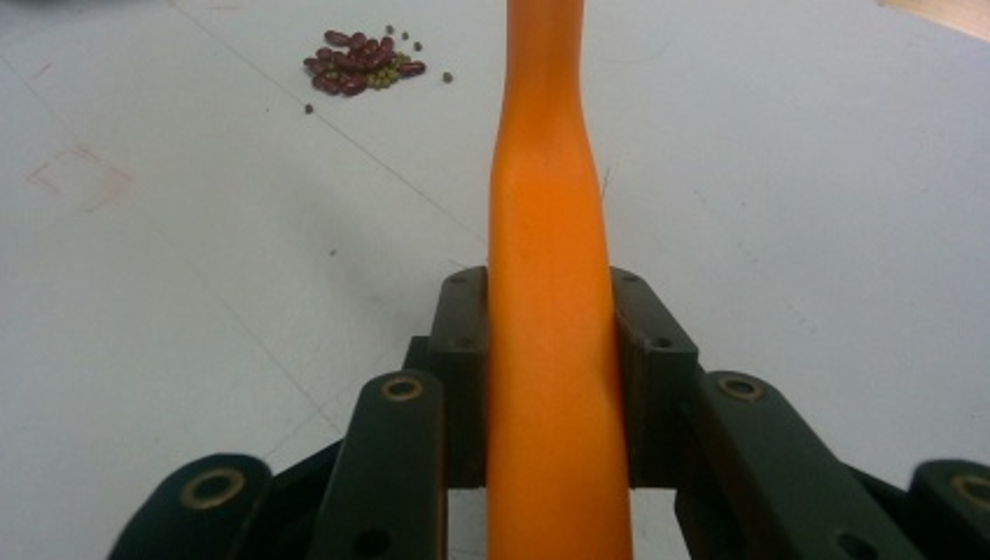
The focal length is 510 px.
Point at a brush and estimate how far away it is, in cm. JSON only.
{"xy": [549, 351], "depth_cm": 8.4}
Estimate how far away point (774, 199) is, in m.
0.231
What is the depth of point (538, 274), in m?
0.091
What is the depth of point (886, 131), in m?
0.255
